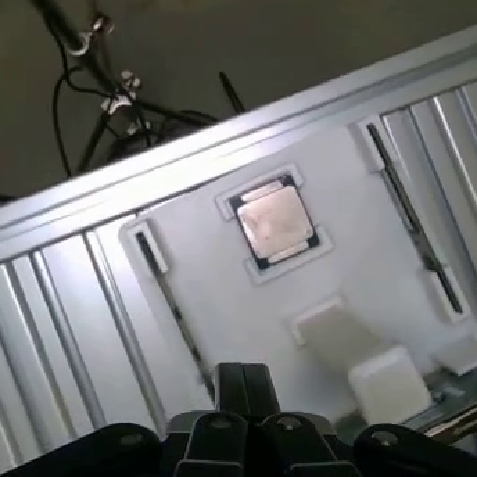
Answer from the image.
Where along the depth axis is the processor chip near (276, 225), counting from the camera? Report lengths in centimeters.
It's about 35.9 cm away.
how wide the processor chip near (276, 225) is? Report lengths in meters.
roughly 0.043 m
